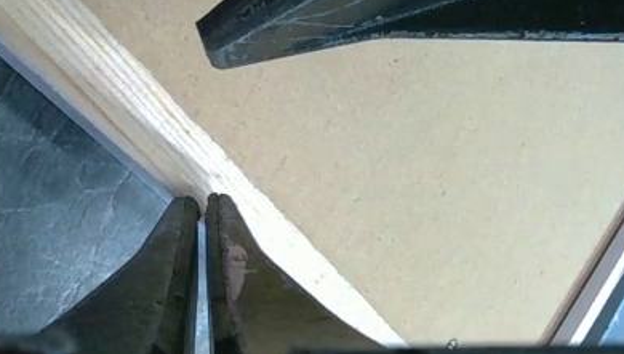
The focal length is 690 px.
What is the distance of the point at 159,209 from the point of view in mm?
169

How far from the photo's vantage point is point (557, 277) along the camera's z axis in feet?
1.150

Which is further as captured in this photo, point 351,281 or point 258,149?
point 351,281

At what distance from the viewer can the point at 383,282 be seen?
239 millimetres

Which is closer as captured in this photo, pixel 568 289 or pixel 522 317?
pixel 522 317

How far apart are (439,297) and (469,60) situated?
9.2 cm

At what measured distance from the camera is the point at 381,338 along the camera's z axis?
24.1cm

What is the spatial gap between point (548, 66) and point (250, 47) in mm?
191

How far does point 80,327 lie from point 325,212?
0.129m

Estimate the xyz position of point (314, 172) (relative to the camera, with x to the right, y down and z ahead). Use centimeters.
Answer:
(0.0, -0.2, 19.4)

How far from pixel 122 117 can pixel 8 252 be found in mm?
42

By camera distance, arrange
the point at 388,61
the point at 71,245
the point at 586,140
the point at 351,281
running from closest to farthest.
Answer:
the point at 71,245 < the point at 388,61 < the point at 351,281 < the point at 586,140

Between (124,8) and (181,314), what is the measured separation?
7.3cm

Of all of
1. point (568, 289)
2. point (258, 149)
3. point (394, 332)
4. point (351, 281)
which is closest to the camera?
point (258, 149)

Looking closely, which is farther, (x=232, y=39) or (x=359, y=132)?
(x=359, y=132)

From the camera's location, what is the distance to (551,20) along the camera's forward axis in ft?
0.375

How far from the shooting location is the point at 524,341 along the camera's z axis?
0.348 metres

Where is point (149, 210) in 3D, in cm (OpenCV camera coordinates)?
(-4.0, 0.8, 16.7)

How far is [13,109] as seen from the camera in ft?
0.431

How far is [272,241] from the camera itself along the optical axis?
0.178m

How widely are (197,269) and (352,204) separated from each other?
0.084 meters

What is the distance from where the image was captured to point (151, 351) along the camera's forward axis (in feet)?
0.225

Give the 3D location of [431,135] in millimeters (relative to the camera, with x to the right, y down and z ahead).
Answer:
(37, -14, 229)
